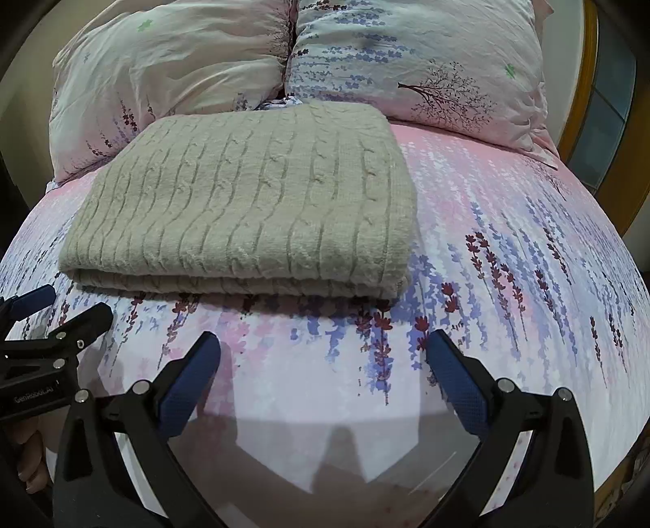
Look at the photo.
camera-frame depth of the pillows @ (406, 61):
215 mm.
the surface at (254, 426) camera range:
87 mm.
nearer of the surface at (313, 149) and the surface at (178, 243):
The surface at (178, 243).
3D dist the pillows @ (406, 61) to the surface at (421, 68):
21 mm.
